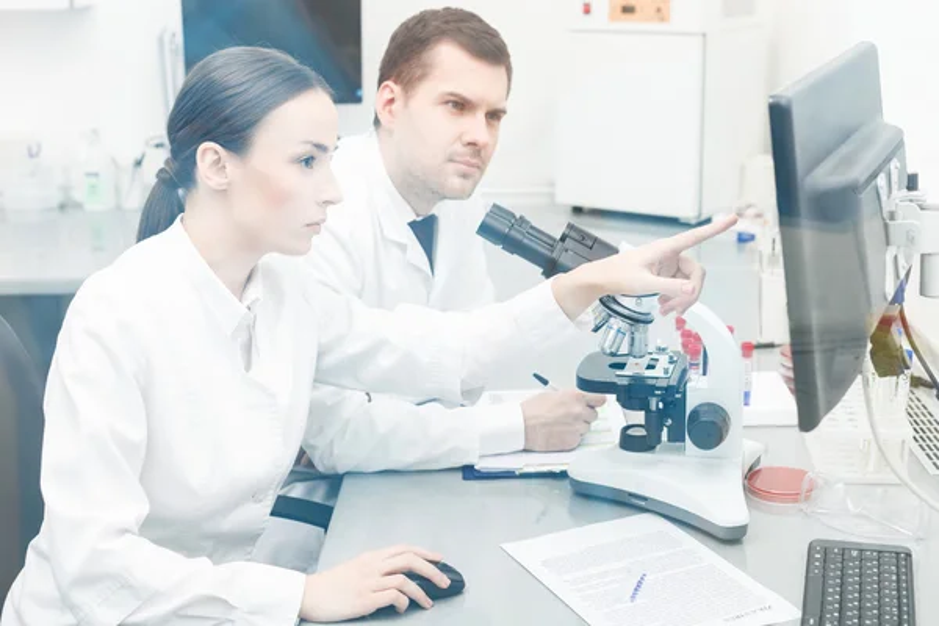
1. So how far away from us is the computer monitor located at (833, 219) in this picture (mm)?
1870 mm
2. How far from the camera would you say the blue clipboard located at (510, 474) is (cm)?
232.2 cm
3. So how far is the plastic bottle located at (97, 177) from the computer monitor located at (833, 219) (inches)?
93.4 in
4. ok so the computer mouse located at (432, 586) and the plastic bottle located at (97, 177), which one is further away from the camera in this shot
the plastic bottle
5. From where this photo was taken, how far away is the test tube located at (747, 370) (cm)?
253.3 cm
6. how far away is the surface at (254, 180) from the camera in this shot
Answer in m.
2.156 m
